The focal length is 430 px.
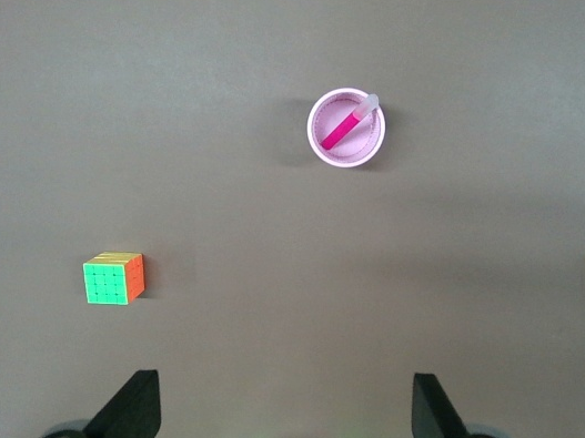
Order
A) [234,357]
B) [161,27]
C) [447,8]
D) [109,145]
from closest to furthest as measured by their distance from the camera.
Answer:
[447,8] → [161,27] → [109,145] → [234,357]

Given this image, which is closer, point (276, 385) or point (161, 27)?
point (161, 27)

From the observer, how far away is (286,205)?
0.621 m

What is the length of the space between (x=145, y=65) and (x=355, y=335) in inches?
19.28

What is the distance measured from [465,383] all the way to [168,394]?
1.575ft

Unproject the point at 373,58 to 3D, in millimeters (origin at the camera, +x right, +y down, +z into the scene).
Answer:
(108, -212, 570)

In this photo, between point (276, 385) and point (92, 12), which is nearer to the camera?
point (92, 12)

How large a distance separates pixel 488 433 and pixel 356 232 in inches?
15.78

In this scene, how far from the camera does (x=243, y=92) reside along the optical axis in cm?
59.5

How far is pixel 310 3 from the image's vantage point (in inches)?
22.22

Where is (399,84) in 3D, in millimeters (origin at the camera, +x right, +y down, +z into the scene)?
(143, -179, 574)

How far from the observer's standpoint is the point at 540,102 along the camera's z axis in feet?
1.840

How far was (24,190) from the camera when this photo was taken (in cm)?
65.1

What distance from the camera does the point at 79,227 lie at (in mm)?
656

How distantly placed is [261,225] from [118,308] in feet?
0.875

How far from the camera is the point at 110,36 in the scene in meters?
0.596

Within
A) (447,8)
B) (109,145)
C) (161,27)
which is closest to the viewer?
(447,8)

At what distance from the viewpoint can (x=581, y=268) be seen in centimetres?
60.0

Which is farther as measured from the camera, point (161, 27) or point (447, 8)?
point (161, 27)

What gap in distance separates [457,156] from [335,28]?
237 millimetres

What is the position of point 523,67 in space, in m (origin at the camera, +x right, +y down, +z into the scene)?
(0.303, -0.199, 0.554)

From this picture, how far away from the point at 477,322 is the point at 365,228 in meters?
0.225

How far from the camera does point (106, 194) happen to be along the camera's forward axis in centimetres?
64.2
